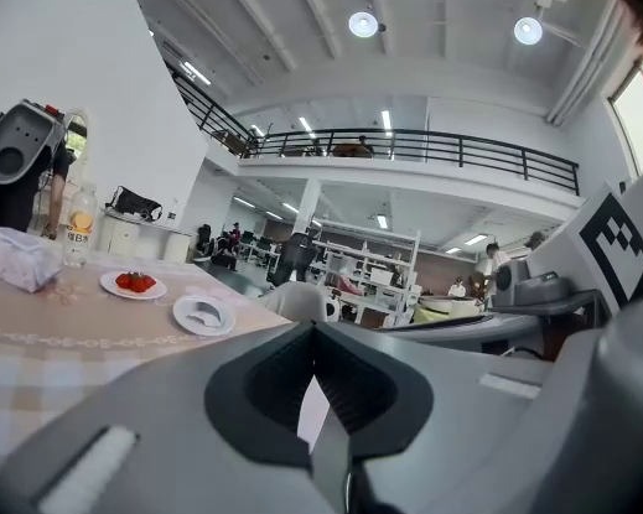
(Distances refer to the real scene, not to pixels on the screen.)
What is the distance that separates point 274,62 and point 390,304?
20.253 ft

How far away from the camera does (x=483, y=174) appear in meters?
2.261

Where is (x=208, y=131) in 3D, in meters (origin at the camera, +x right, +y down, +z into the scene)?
(-2.680, -2.898, 3.387)

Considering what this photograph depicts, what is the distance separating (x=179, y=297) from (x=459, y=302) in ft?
4.557

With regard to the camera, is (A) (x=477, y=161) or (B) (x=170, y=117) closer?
(B) (x=170, y=117)

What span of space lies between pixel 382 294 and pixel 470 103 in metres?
4.328

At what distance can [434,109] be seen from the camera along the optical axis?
113.07 inches

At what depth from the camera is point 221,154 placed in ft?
12.235

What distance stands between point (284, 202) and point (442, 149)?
401.8 centimetres

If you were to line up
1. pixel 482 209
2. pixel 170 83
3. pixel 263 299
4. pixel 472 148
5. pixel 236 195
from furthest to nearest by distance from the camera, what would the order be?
pixel 236 195, pixel 482 209, pixel 472 148, pixel 170 83, pixel 263 299

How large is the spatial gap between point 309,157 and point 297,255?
6.978 feet

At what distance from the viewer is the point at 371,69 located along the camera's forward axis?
2827 millimetres

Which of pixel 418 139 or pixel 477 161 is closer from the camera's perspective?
pixel 477 161

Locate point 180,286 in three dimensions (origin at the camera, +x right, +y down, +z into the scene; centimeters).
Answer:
(-37.3, 8.9, 42.8)

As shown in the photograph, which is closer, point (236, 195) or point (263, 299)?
point (263, 299)

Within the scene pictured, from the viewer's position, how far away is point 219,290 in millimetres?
524

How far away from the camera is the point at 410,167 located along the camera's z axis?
2698 mm

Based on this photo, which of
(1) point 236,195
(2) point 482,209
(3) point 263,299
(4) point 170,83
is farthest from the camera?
(1) point 236,195

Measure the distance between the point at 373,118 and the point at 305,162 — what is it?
2044 mm

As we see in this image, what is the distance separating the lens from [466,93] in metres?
2.389

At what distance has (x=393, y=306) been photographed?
9.413 feet

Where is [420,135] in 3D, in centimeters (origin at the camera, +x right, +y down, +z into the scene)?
(195.5, -228.6, 292.2)

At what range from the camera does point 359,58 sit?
2.784 m
